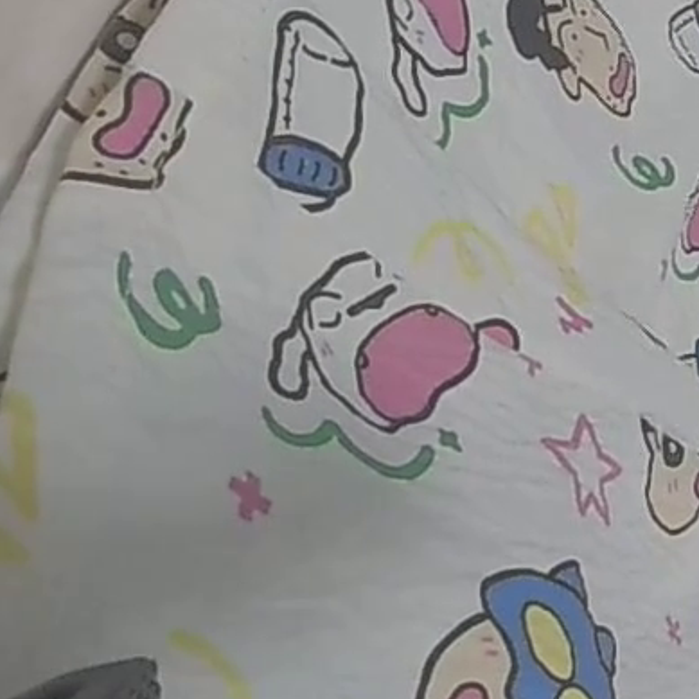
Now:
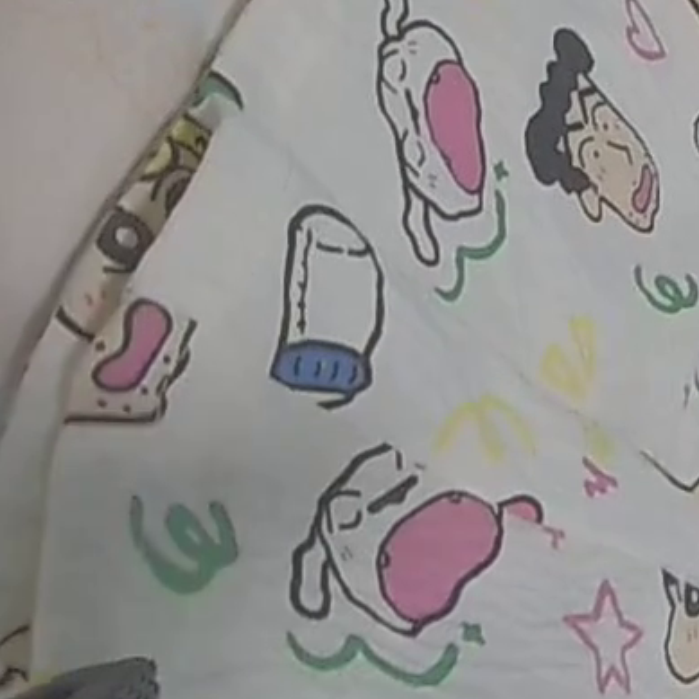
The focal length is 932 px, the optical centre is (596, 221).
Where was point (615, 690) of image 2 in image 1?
[594, 518]
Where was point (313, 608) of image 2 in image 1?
[291, 389]
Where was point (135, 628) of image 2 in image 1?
[118, 373]
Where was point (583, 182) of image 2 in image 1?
[562, 61]
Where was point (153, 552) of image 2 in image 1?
[138, 308]
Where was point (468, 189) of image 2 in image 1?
[453, 49]
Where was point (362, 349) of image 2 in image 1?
[342, 153]
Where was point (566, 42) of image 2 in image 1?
out of view
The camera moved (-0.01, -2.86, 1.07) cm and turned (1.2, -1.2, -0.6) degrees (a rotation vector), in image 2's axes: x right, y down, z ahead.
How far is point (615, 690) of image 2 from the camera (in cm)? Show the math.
Match in image 1: (594, 518)
Lens distortion: too large to triangulate
Depth ≈ 18.7 cm
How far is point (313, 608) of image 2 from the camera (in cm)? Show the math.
Match in image 1: (291, 389)
Lens distortion: too large to triangulate
Depth ≈ 13.2 cm
